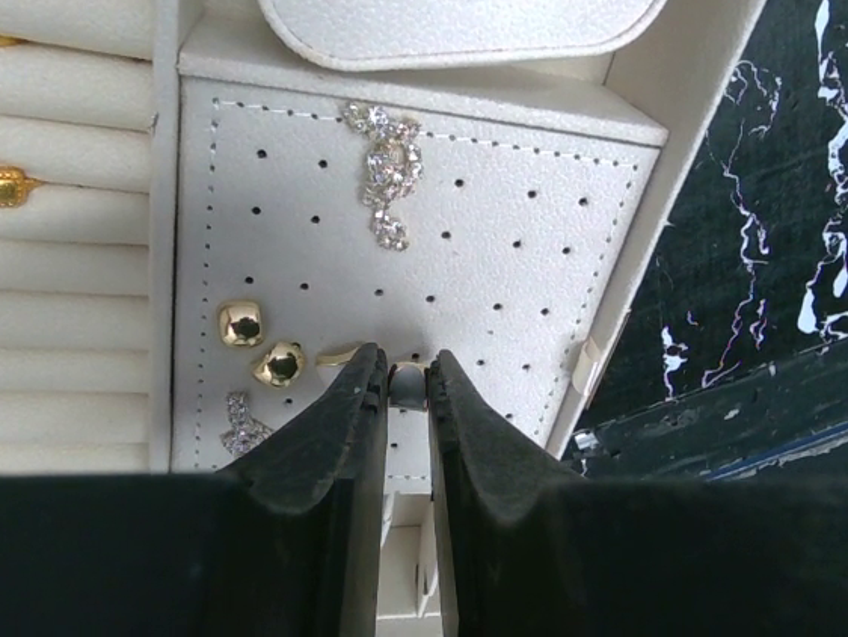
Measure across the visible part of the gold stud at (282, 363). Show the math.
Real size ≈ 1.2 cm
Endpoints: (264, 382), (299, 347)
Apparent size = √((299 − 264)² + (382 − 347)²) = 49 px
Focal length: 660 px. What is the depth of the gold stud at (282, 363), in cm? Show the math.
Distance from the camera = focal length × real size / apparent size = 660 × 1.2 / 49 = 16.2 cm
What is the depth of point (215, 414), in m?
0.156
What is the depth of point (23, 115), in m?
0.120
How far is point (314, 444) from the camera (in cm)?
8.7
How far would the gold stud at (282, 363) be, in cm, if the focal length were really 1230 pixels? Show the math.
Distance from the camera = focal length × real size / apparent size = 1230 × 1.2 / 49 = 30.1 cm
